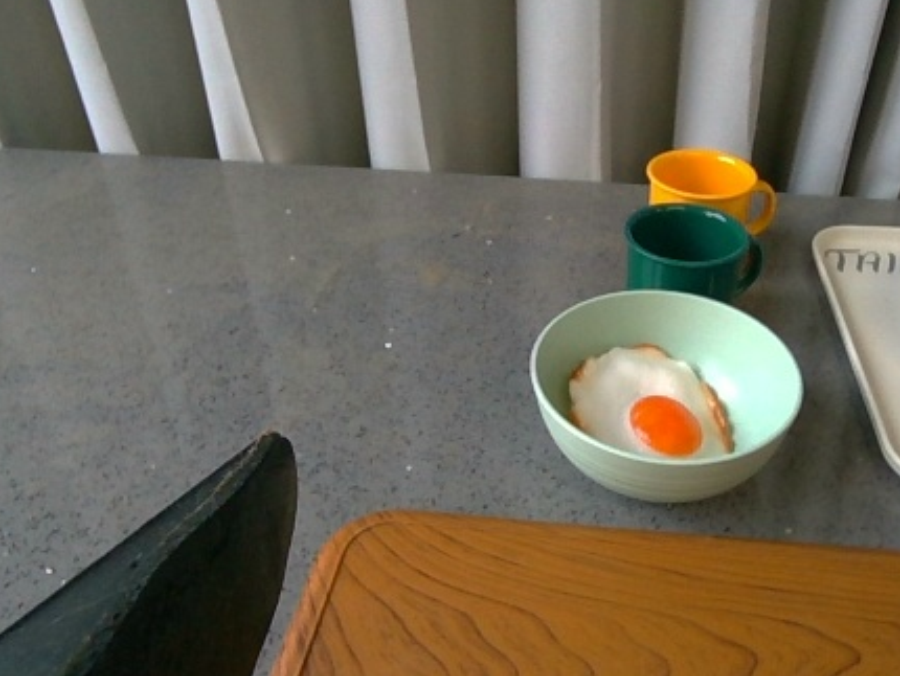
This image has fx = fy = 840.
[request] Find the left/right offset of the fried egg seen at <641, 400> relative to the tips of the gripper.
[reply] Should be 4.0 cm right.
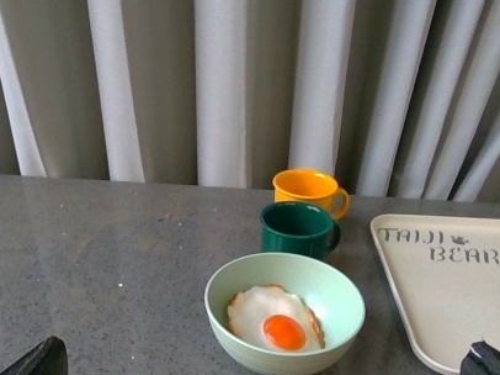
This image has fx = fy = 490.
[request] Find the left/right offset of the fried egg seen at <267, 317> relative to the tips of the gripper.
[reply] Should be 3.7 cm right.
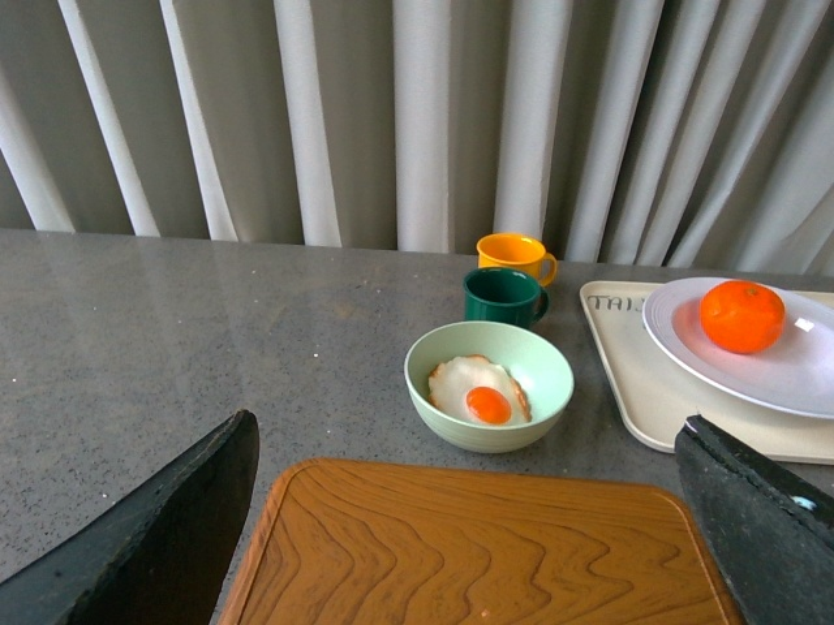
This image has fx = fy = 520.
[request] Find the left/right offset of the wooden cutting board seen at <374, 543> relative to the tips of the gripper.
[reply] Should be 3.5 cm left.
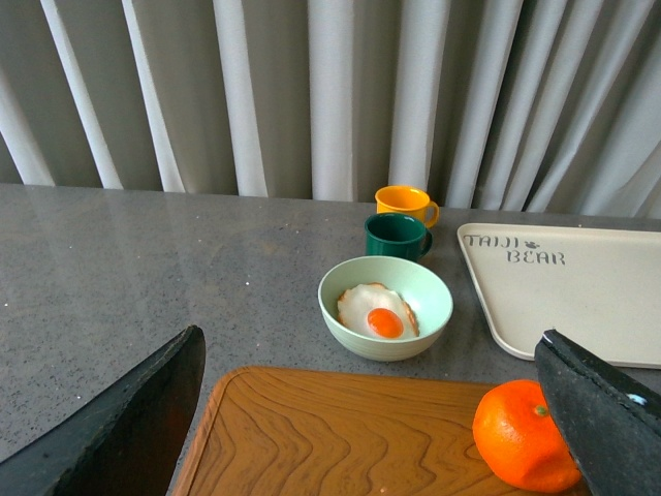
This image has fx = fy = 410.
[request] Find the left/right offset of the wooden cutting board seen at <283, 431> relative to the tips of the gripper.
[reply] Should be 4.6 cm left.
